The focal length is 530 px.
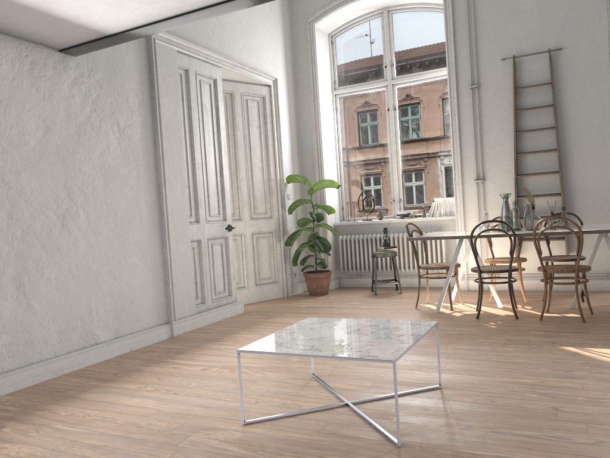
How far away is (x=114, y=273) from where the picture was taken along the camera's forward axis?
4473mm

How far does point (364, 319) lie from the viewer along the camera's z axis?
3.29m

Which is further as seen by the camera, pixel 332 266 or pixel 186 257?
pixel 332 266

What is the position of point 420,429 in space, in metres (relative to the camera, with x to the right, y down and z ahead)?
(0.56, 0.94, 2.55)

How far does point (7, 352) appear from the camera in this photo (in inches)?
142

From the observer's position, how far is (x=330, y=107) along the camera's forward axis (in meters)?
7.78

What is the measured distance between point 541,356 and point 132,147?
371cm

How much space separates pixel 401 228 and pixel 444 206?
2.19 ft

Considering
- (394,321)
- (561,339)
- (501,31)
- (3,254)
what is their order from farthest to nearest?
(501,31) → (561,339) → (3,254) → (394,321)

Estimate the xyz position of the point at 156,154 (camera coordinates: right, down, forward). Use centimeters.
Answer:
(-140, -75, 498)

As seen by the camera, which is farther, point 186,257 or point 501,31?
point 501,31

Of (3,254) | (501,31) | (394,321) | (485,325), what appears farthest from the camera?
(501,31)

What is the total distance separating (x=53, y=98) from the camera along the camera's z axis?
4.02 meters

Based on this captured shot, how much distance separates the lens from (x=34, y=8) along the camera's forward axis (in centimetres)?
329

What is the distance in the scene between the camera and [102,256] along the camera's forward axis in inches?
172

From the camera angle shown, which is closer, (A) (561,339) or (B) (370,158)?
(A) (561,339)

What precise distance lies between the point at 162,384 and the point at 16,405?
88cm

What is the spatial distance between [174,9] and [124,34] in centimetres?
57

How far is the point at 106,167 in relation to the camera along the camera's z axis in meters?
4.45

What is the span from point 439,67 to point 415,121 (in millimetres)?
779

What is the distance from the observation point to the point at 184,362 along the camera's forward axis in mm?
4080

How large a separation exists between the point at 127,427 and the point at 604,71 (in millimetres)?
5979

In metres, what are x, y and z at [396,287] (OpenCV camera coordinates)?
(1.23, 0.73, 7.09)
